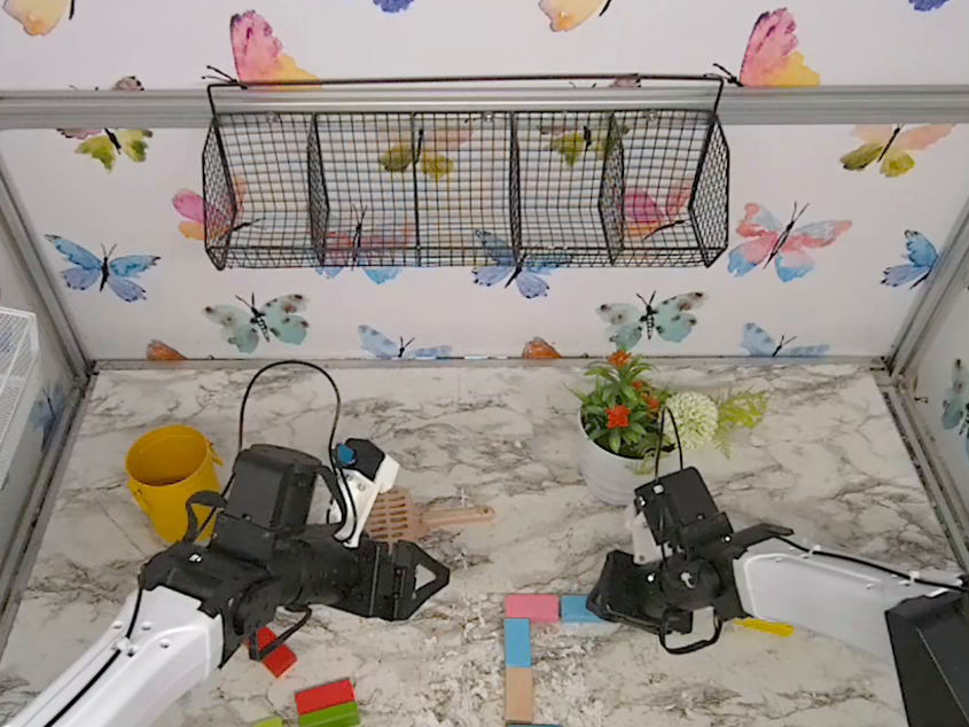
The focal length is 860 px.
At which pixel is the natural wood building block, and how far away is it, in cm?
(520, 683), 92.3 cm
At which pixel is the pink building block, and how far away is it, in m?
(541, 608), 0.979 m
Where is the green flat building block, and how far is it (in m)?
(333, 719), 0.887 m
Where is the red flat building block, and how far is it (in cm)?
(330, 694), 92.5 cm
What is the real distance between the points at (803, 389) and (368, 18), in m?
0.753
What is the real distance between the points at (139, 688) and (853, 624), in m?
0.465
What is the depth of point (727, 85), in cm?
93.6
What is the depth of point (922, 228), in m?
1.096
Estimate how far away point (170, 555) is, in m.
0.609
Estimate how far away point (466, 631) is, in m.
0.972
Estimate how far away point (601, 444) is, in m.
0.994
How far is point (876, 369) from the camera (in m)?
1.259
